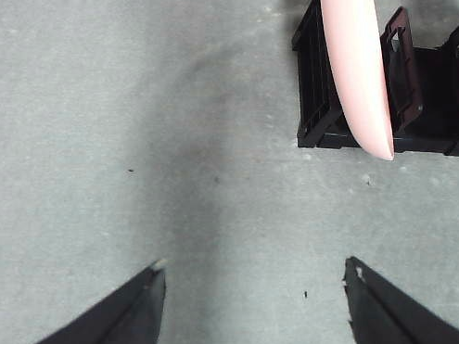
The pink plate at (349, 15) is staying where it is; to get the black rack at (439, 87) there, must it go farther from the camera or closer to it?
closer
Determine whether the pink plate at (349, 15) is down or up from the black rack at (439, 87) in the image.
up
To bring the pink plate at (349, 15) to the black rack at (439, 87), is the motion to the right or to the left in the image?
right
